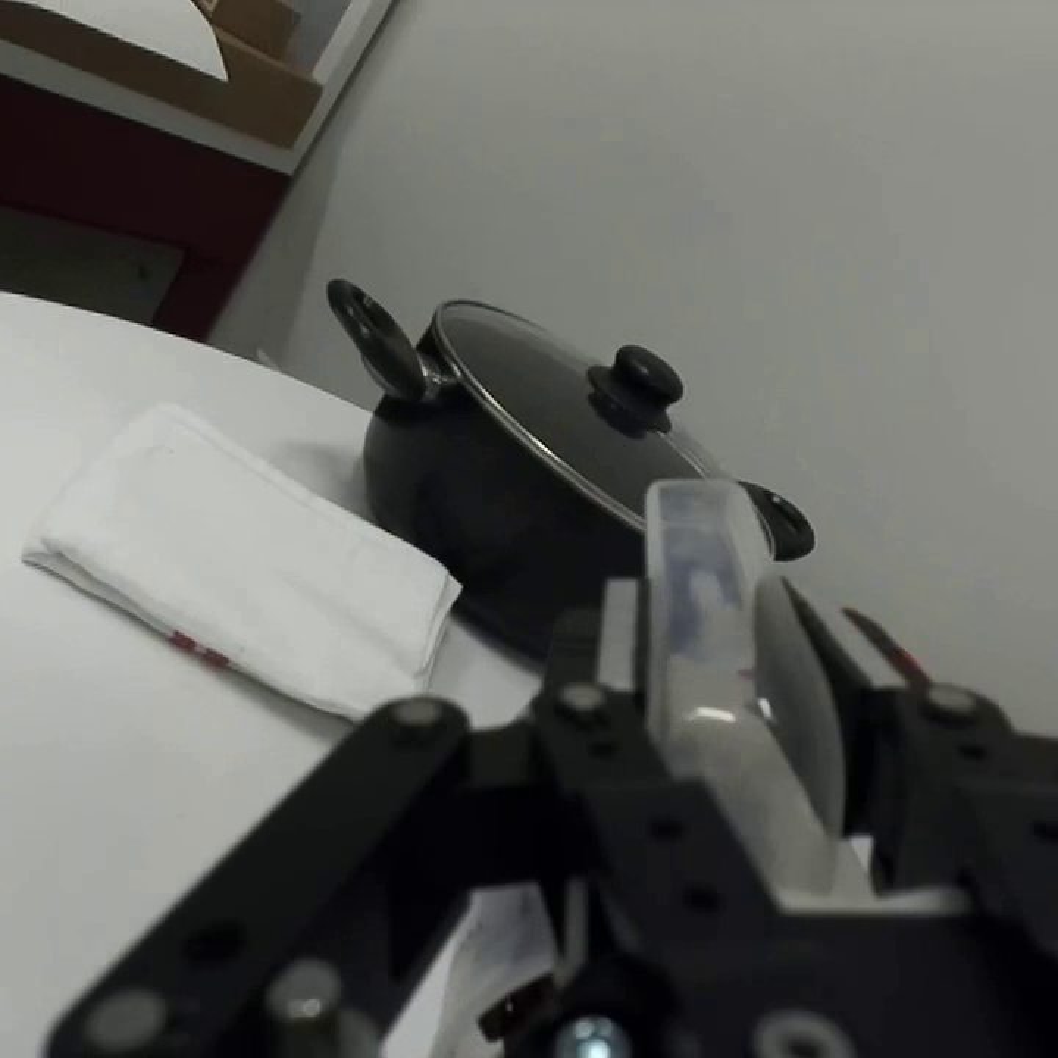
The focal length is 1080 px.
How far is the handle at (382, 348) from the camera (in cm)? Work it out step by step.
Physical size ≈ 7.5 cm
Opposite edges: (335, 279), (420, 402)
Size in the image = √((420 − 335)² + (402 − 279)²) = 150 px
Depth = focal length × physical size ÷ size in the image = 1080 × 7.5 ÷ 150 = 54.0 cm
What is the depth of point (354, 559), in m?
0.508
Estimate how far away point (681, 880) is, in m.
0.092
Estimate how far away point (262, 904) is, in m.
0.095
